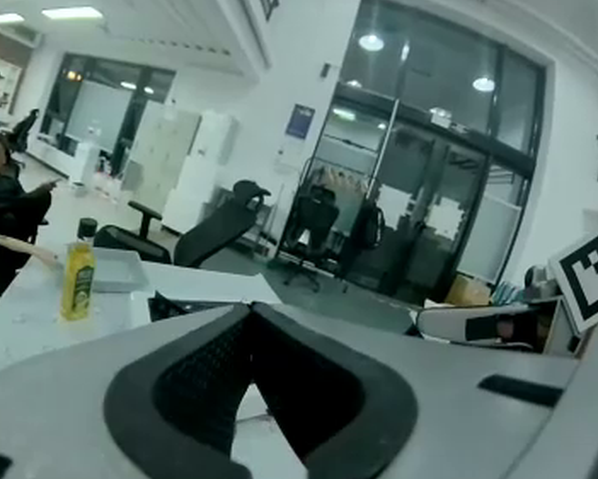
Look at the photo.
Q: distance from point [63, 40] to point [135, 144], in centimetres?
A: 345.0
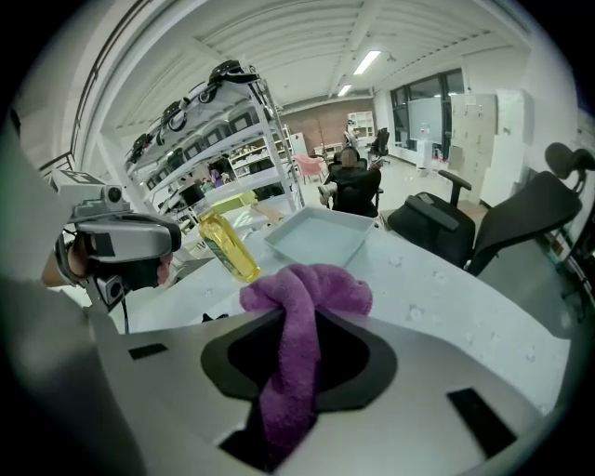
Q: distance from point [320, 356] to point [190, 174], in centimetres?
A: 233.5
